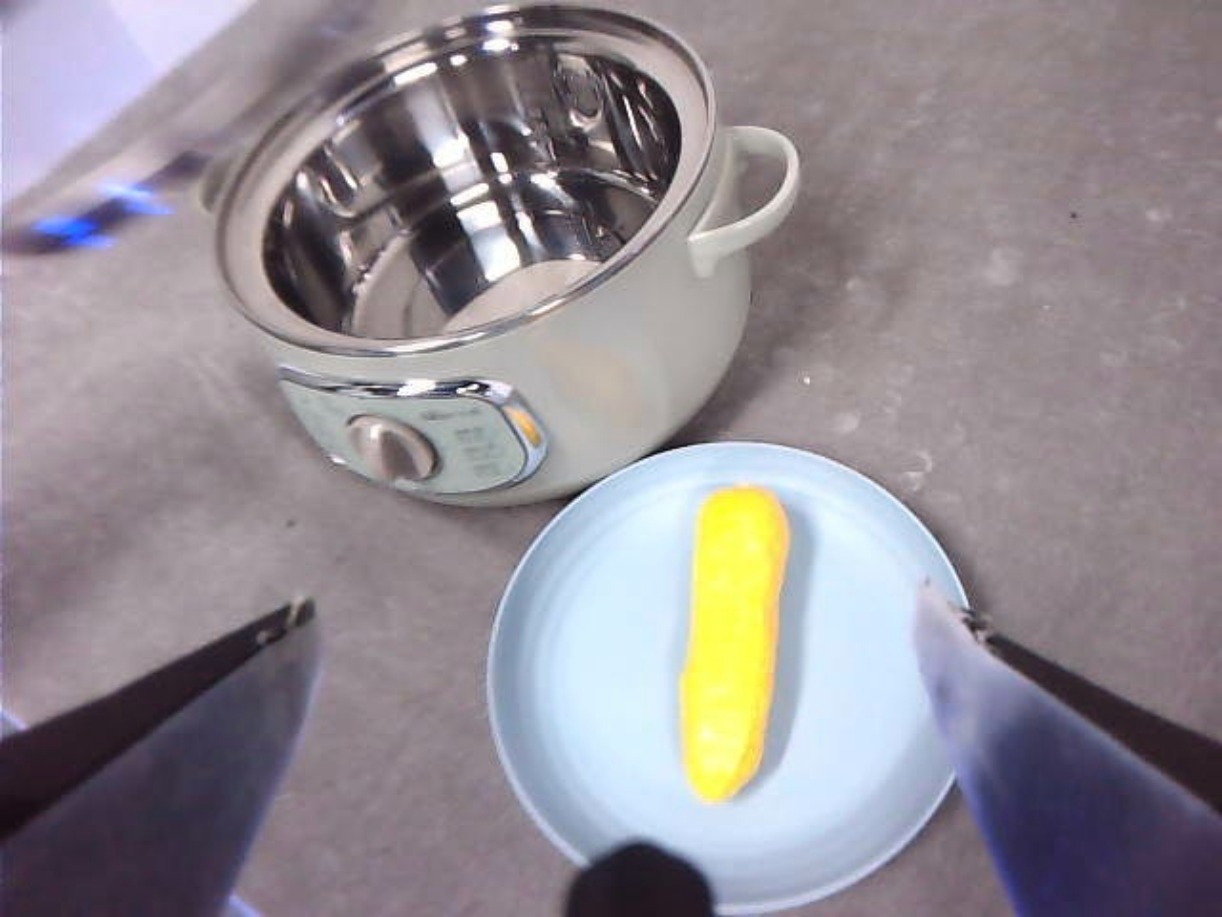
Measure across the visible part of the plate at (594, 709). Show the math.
Physical size ≈ 18.7 cm
Edges: (705, 873), (748, 442)
Apparent size = √((748 − 705)² + (873 − 442)²) = 433 px
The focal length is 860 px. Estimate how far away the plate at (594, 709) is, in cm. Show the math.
Distance from the camera = focal length × physical size ÷ apparent size = 860 × 18.7 ÷ 433 = 37.1 cm
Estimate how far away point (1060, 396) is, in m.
0.42
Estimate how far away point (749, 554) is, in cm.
36.0
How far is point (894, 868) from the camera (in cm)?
31.8
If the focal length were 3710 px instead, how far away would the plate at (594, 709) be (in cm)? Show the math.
Distance from the camera = focal length × physical size ÷ apparent size = 3710 × 18.7 ÷ 433 = 160.2 cm
